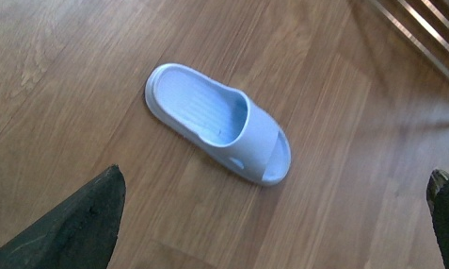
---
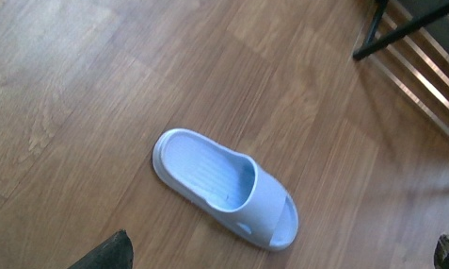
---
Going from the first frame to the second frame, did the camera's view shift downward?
no
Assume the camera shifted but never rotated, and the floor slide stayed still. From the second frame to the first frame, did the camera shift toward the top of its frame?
no
